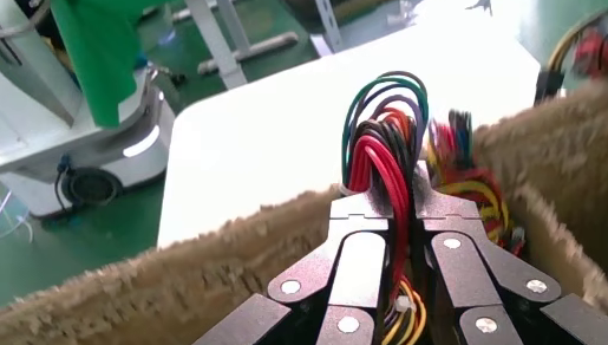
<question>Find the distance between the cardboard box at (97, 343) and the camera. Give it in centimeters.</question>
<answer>Estimated at 27.1 cm.</answer>
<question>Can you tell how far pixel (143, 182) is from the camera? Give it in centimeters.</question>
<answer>Looks like 203.5 cm.</answer>
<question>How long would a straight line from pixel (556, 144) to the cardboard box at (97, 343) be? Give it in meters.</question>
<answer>I get 0.250 m.</answer>
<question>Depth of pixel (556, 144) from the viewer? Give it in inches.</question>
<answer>9.6 in.</answer>
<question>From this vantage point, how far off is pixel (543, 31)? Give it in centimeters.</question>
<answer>Pixel (543, 31) sits about 208.3 cm away.</answer>
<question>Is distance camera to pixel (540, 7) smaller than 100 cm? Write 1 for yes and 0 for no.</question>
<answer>0</answer>
